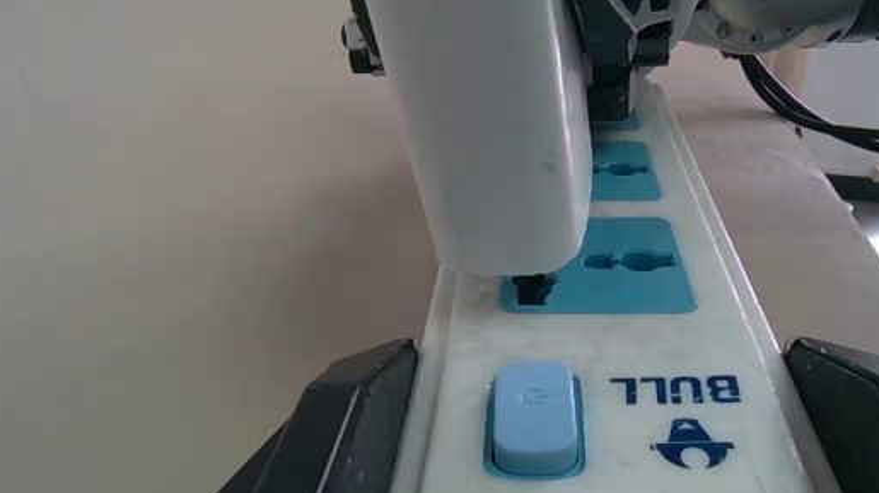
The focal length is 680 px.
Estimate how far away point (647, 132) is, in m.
0.185
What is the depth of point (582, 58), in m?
0.102
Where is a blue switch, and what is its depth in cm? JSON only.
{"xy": [536, 430], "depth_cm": 8.6}
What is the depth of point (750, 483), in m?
0.082
